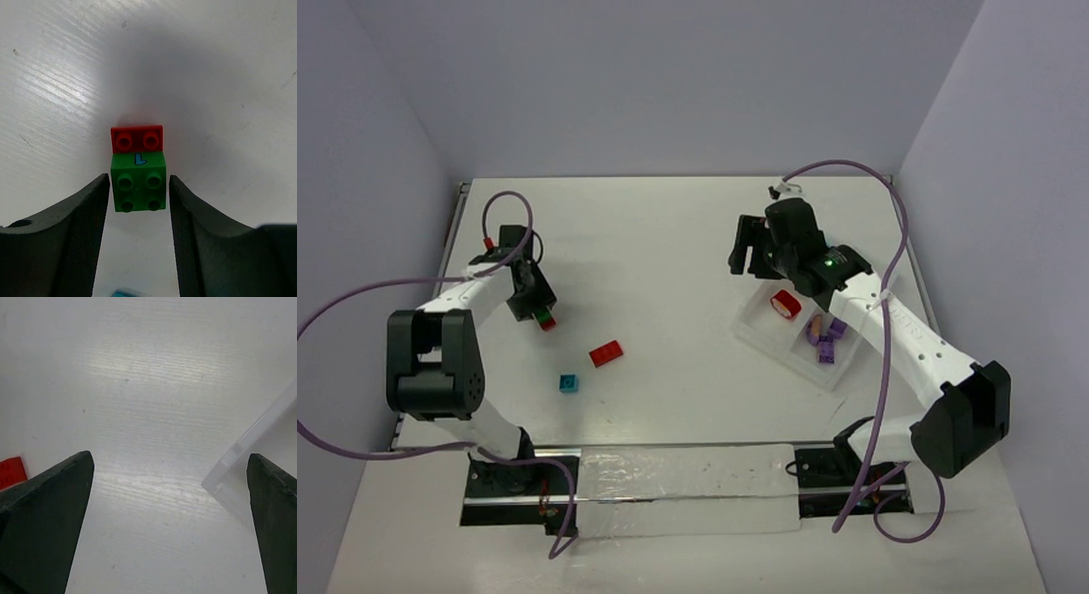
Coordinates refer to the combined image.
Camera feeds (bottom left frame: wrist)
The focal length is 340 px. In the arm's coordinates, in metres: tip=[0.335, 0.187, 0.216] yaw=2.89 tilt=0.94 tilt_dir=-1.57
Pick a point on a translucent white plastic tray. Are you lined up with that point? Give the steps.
Translucent white plastic tray: pixel (287, 398)
Where the gripper would land, going straight down: (227, 445)
Error right in the picture ≈ 0.045 m
Error up in the picture ≈ 0.034 m
Picture right, in the arm's axes = (cos(yaw), sin(yaw)) = (cos(2.89), sin(2.89)) = (-0.969, 0.249)
Picture up, in the arm's axes = (-sin(yaw), cos(yaw)) = (-0.249, -0.969)
Move = error right × picture right + error up × picture up = 0.045 × (-0.969, 0.249) + 0.034 × (-0.249, -0.969) = (-0.052, -0.022) m
New position = tip + move = (0.335, 0.187) + (-0.052, -0.022) = (0.283, 0.165) m
Length of the move = √((-0.052)² + (-0.022)²) = 0.056 m
Lined up (within 0.02 m)? 0.056 ≥ 0.02, so no
